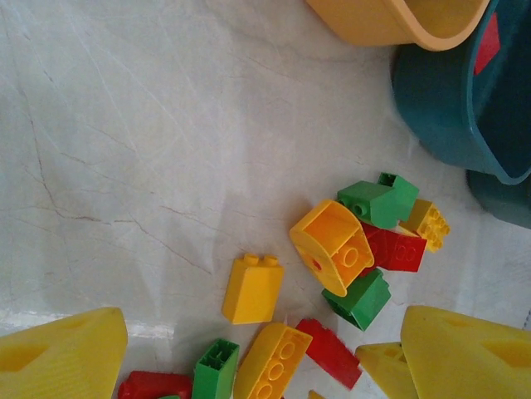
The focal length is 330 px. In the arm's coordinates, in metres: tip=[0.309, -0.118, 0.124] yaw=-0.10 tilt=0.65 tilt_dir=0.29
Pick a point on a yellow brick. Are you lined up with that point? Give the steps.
Yellow brick: at (253, 288)
Going straight down, the gripper lands at: (150, 232)
Gap right in the image ≈ 0.057 m
Gap up in the image ≈ -0.044 m
Image right, in the arm's axes = (cos(yaw), sin(yaw)) = (cos(-0.10), sin(-0.10)) = (0.995, -0.100)
Image up, in the arm's axes = (-sin(yaw), cos(yaw)) = (0.100, 0.995)
Move = gap right × image right + gap up × image up = 0.057 × (0.995, -0.100) + (-0.044) × (0.100, 0.995) = (0.052, -0.049) m
New position = tip + move = (0.309, -0.118) + (0.052, -0.049) = (0.361, -0.167) m
Length of the move = √(0.052² + (-0.049)²) = 0.071 m
Lined up (within 0.02 m)? 0.071 ≥ 0.02, so no
